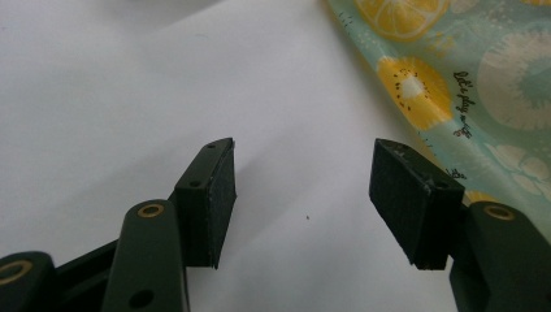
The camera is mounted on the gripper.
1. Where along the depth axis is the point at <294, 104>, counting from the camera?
The camera is 5.9 inches from the point at <294, 104>.
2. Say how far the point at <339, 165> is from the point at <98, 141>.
It comes to 4.4 inches.
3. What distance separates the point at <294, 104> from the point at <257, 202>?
The distance is about 2.2 inches.
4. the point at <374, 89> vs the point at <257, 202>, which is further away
The point at <374, 89> sits farther back.
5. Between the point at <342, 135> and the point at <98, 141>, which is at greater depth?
I'd go with the point at <342, 135>.
